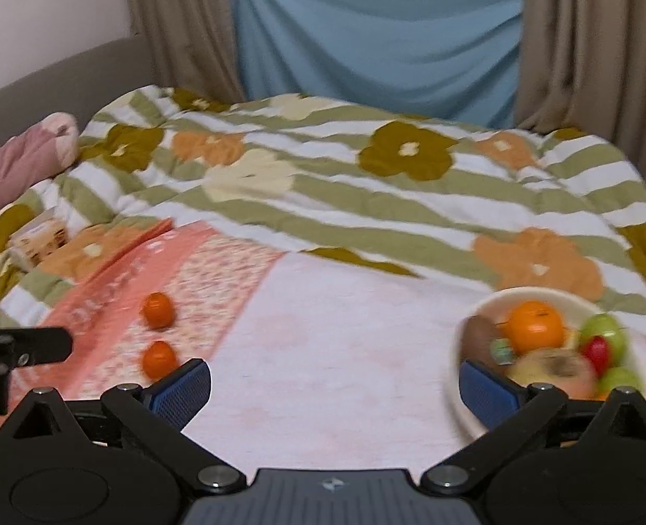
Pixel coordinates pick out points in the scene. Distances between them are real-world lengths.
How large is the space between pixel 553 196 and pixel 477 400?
856mm

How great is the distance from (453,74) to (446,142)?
57.3 centimetres

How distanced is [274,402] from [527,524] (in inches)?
11.47

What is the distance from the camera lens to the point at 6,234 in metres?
0.72

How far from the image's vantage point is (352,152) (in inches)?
40.28

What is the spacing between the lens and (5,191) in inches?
30.77

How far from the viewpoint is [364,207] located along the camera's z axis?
843 millimetres

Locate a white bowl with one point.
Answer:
(466,409)

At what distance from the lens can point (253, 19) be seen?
1389mm

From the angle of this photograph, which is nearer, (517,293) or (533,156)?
(517,293)

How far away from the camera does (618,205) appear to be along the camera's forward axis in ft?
2.65

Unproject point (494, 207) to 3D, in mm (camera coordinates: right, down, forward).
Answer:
(371, -121, 789)

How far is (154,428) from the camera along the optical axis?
7.0 centimetres

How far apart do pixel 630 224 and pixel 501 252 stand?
1.426 feet

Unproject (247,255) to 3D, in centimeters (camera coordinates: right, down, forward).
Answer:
(-9.0, -0.8, 46.2)

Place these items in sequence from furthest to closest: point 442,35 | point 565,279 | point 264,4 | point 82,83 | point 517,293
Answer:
1. point 264,4
2. point 442,35
3. point 82,83
4. point 565,279
5. point 517,293

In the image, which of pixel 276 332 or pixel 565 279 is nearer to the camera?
pixel 276 332

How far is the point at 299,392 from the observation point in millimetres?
318
